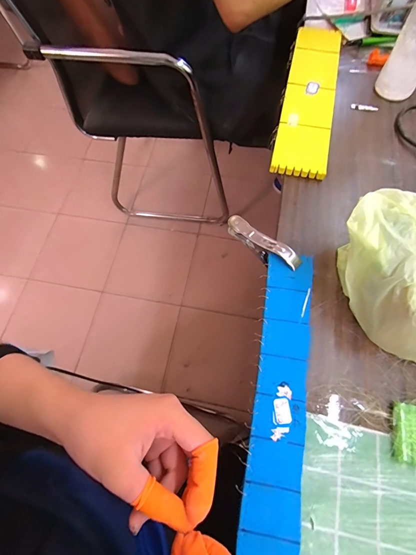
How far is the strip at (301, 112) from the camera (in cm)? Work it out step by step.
Edge pixels: (316, 28), (297, 177)
Actual size ≈ 25.8 cm
Apparent size = √((316 - 297)² + (177 - 28)²) = 150 px
Focal length ≈ 300 px
Depth = focal length · actual size / apparent size = 300 · 25.8 / 150 = 51.6 cm
